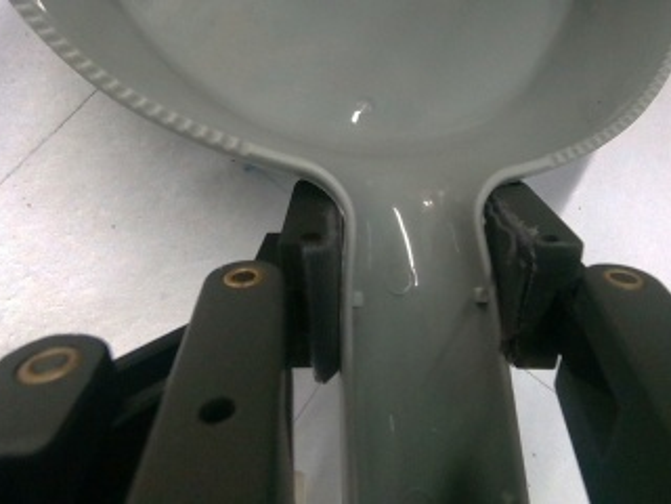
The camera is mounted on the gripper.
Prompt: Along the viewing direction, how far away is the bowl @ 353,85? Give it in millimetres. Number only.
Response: 124

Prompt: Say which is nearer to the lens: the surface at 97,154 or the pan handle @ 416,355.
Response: pan handle @ 416,355

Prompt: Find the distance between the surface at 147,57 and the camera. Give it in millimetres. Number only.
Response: 108

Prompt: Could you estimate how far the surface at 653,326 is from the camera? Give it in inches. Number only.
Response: 2.5

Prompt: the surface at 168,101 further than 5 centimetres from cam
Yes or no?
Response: yes

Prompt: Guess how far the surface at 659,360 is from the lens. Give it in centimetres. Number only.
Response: 5.7

